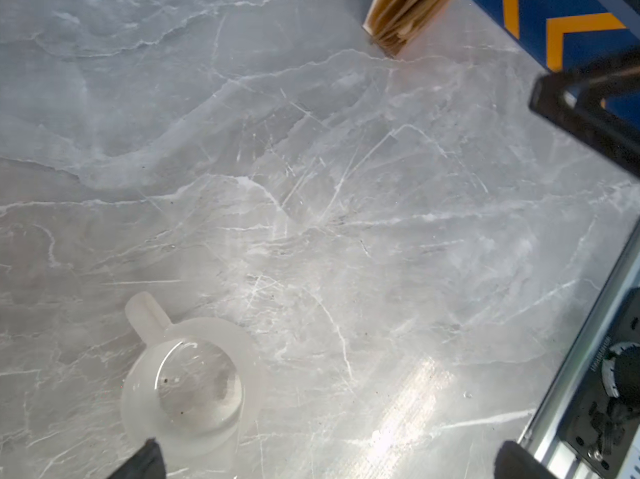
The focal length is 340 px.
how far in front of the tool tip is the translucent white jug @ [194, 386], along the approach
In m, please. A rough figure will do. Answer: About 0.16 m, forward only.
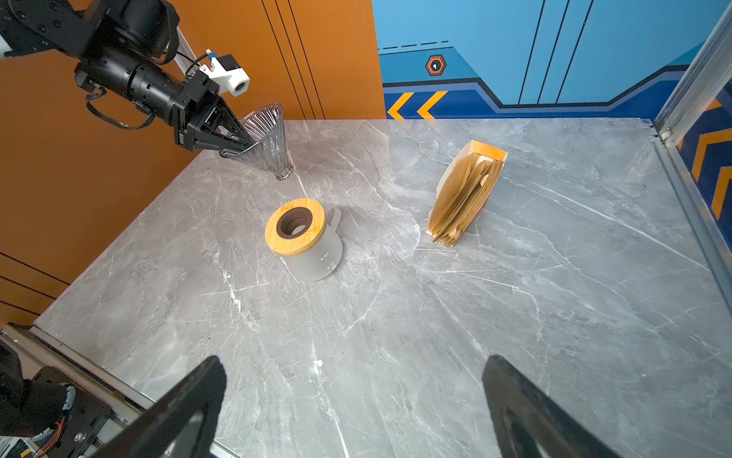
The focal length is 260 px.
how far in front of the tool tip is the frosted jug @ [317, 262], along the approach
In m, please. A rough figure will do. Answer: About 0.27 m, forward only.
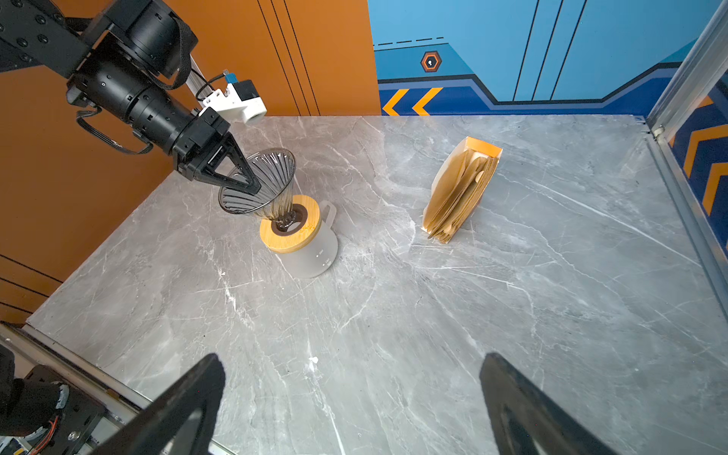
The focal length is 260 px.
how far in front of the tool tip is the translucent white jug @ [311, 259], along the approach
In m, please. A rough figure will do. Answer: About 0.27 m, forward only.
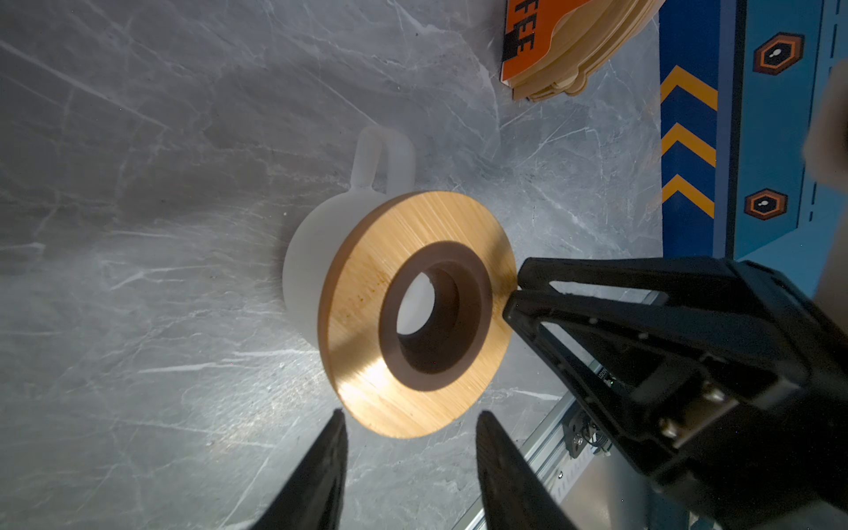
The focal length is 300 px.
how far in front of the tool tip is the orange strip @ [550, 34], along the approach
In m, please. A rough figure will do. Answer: About 0.21 m, forward only.
